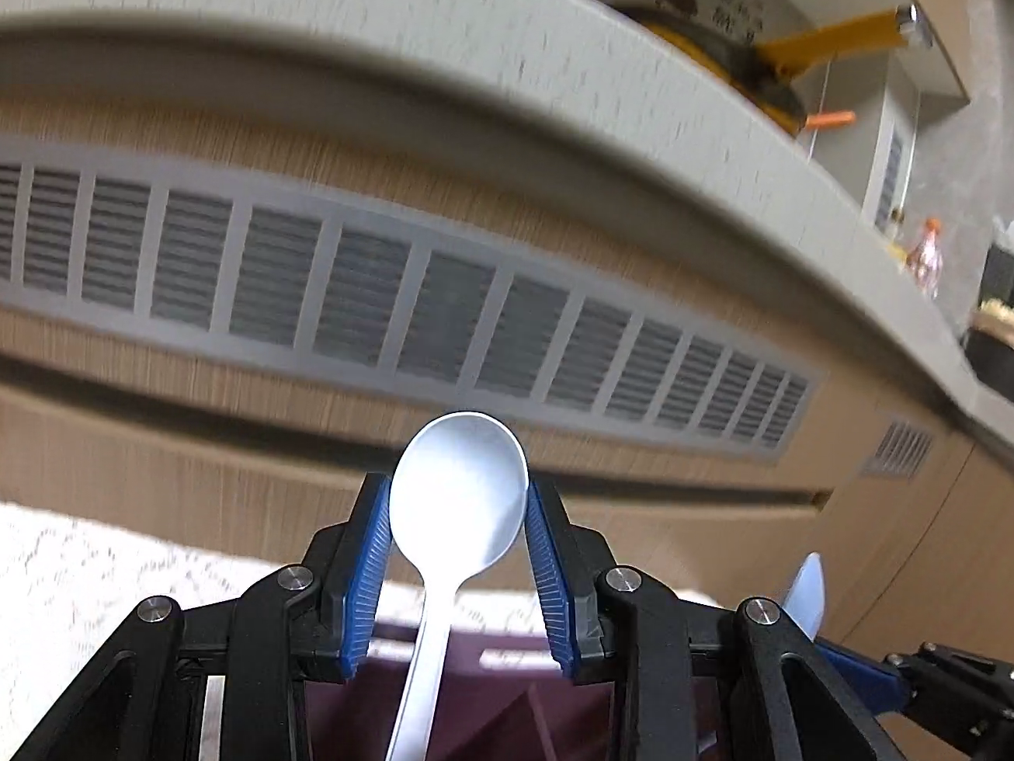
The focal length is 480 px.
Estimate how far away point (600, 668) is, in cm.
6.7
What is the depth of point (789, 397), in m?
0.281
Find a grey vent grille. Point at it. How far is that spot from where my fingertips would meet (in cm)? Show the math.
Where the fingertips would meet: pixel (456, 485), depth ≈ 13.1 cm
Grey vent grille: pixel (339, 294), depth ≈ 18.7 cm
Forward = object depth − fingertip depth = 18.7 − 13.1 = 5.6 cm
Right of the fingertips ≈ -4.7 cm
Down from the fingertips ≈ -6.1 cm
Straight-line distance = √(forward² + right² + down²) = √(5.6² + (-4.7)² + (-6.1)²) = 9.5 cm
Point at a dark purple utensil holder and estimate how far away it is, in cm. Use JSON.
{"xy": [518, 714], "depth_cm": 13.6}
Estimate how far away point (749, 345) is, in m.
0.251
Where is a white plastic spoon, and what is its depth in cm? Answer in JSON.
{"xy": [456, 496], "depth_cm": 12.8}
